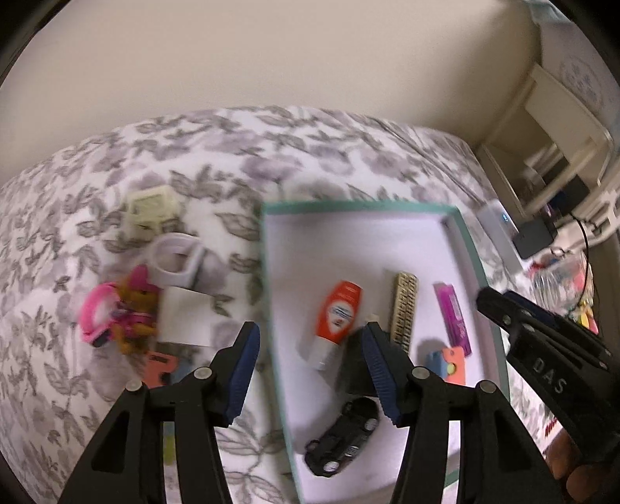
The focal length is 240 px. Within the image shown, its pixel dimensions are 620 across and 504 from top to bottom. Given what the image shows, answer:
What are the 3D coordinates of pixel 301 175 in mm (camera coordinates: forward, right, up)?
(273, -9, 89)

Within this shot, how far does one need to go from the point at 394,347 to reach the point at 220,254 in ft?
0.584

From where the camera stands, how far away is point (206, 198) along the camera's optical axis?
24.1 cm

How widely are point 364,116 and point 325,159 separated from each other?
0.495ft

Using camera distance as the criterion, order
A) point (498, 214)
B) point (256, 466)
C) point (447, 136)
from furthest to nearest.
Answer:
point (447, 136) > point (498, 214) > point (256, 466)

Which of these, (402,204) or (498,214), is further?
(498,214)

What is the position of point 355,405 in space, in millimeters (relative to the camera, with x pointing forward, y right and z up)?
(157, 36, -119)

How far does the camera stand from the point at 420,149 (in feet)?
1.113

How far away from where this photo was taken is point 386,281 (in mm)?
226

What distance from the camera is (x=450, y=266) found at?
0.247 meters

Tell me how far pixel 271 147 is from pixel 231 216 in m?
0.117

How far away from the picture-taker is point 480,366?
7.72 inches

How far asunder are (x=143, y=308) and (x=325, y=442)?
181 mm

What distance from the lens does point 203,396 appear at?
2.43 inches

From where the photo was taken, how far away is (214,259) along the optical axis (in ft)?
0.701

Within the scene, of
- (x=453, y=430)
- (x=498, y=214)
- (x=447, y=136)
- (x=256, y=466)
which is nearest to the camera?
(x=256, y=466)

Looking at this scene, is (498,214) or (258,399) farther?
(498,214)

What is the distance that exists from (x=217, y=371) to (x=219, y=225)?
7.11 inches

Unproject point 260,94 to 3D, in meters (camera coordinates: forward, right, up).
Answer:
(0.330, -0.080, 0.260)

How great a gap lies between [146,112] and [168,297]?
1.206 feet

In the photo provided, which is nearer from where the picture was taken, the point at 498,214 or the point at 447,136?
the point at 498,214

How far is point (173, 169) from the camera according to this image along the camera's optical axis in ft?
0.827

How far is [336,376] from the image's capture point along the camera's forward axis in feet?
0.590
